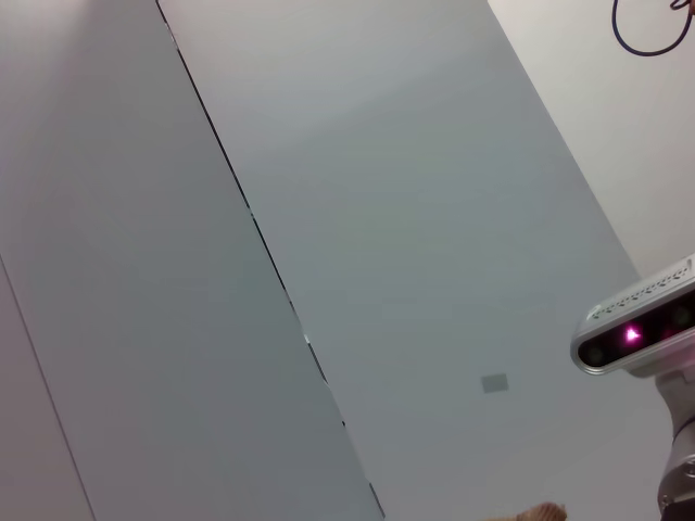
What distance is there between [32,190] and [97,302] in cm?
11.7

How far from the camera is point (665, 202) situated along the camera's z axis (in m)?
1.129

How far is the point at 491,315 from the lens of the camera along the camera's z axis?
82.6 centimetres

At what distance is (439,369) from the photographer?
0.845 meters

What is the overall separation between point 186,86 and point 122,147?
0.223 metres

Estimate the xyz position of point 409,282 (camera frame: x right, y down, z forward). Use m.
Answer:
(0.091, 0.025, 0.859)

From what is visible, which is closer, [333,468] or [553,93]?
[333,468]

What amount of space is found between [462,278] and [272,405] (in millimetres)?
284

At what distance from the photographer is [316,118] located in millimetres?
903

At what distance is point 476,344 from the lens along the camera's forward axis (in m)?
0.832

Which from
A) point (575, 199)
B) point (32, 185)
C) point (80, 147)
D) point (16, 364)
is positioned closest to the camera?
point (16, 364)

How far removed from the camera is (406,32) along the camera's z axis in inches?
34.11

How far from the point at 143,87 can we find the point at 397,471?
0.590 metres

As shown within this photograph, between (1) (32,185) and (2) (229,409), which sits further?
(2) (229,409)

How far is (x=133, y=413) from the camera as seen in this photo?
1.927 ft

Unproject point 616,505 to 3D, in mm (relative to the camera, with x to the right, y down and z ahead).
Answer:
(321, 282, 778)

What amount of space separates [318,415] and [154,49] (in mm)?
540

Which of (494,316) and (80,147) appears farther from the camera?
(494,316)

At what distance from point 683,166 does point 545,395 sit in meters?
0.567

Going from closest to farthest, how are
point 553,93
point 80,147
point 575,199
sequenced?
point 80,147 → point 575,199 → point 553,93

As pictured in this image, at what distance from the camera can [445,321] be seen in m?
0.844

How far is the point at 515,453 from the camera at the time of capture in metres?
0.815

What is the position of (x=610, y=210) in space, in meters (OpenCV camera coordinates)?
(0.466, -0.093, 1.148)
